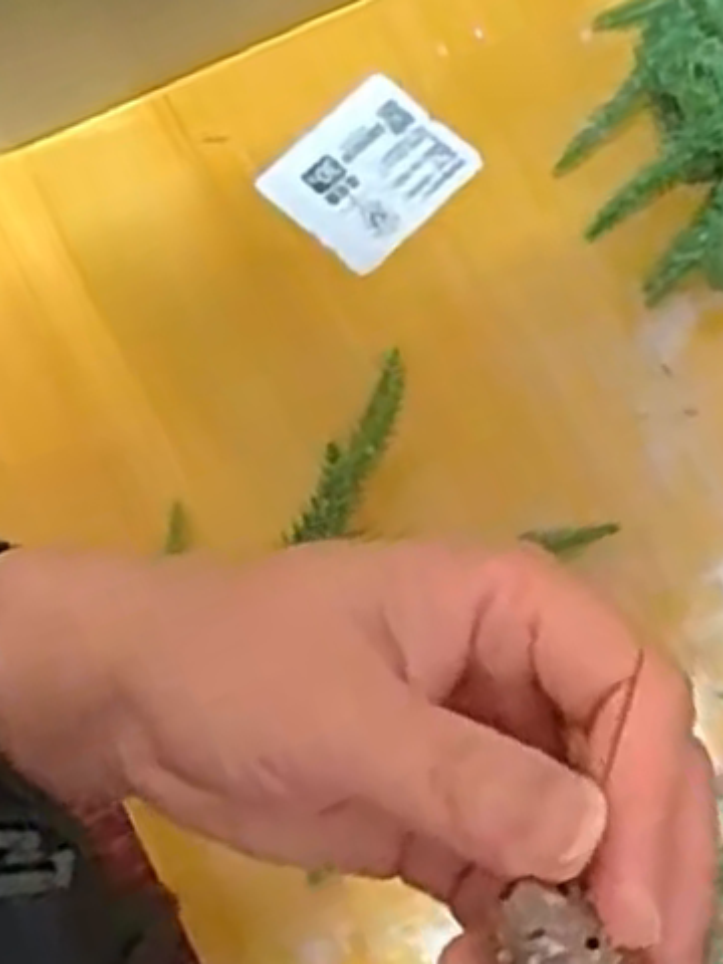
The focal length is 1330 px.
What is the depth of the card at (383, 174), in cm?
42.9
